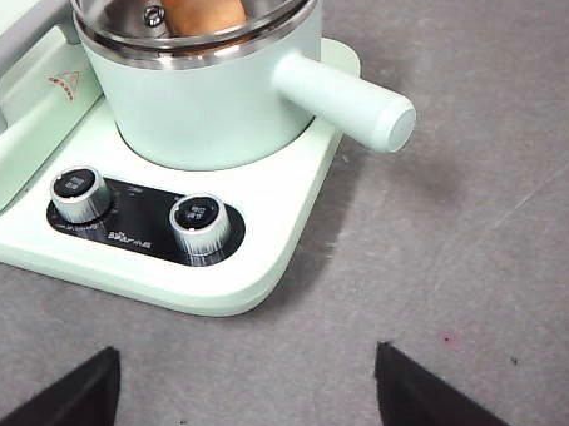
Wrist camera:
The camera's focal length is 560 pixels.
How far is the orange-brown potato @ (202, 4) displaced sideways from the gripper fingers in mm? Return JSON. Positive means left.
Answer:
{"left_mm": 26}
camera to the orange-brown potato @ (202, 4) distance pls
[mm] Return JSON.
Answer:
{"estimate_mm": 349}
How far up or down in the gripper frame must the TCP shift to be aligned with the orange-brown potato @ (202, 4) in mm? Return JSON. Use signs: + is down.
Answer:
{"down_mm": -75}
